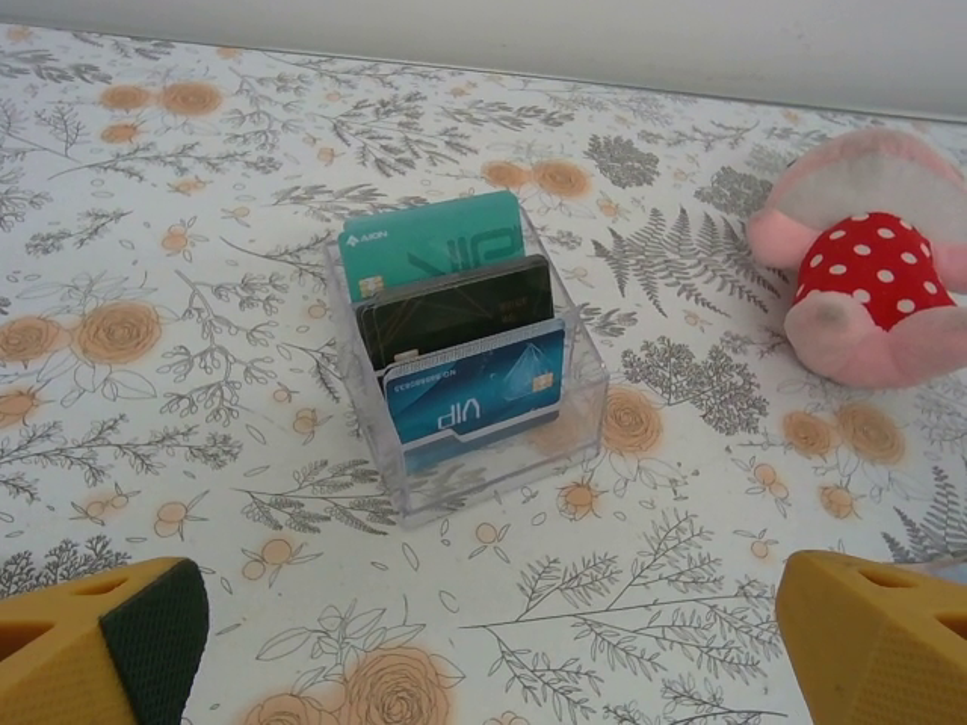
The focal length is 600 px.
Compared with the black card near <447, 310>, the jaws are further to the right in the image.
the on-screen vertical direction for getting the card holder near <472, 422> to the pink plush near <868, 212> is up
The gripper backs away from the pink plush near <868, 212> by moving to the left.
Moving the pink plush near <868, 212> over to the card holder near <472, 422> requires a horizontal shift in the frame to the left.
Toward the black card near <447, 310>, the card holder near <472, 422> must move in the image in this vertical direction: up.
